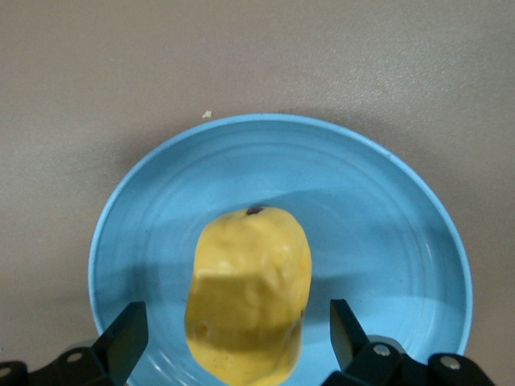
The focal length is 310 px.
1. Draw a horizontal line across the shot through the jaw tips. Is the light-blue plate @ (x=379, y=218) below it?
no
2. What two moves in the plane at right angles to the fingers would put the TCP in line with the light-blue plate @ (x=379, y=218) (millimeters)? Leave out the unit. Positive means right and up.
[71, 48]
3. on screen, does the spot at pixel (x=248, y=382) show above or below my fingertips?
below
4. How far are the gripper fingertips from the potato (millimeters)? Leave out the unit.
37
